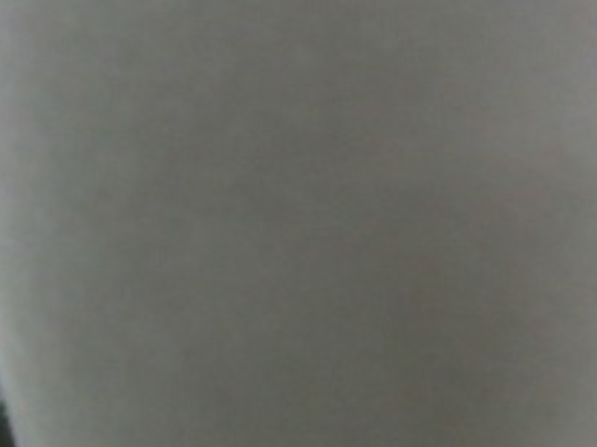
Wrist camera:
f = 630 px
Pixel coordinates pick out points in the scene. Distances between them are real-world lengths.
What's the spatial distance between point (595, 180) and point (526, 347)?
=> 1.3 cm.
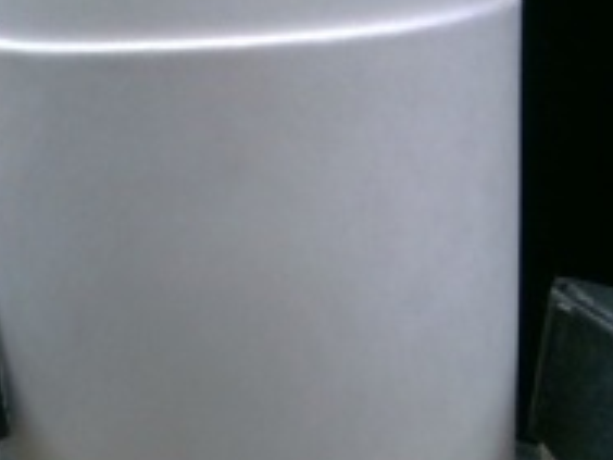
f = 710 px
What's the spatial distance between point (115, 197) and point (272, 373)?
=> 2.2 cm.
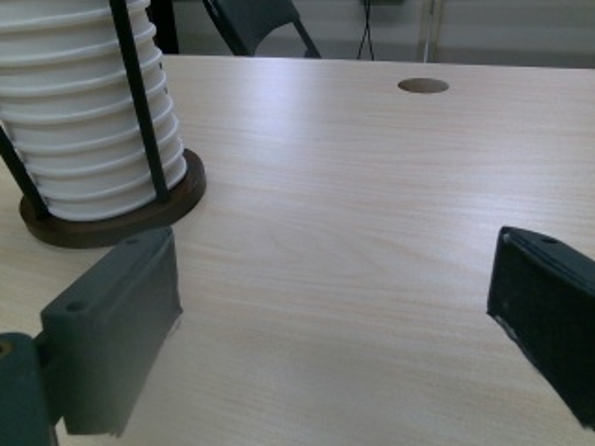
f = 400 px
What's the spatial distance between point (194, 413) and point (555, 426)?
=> 11.7 cm.
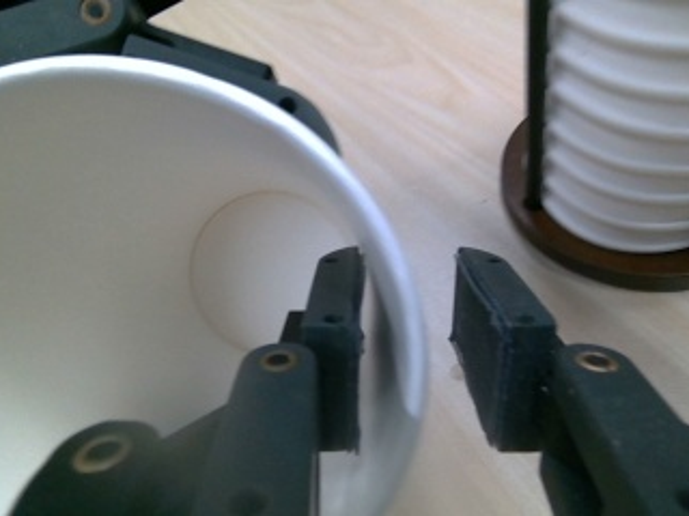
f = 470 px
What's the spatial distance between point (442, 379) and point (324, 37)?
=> 25.5 cm.
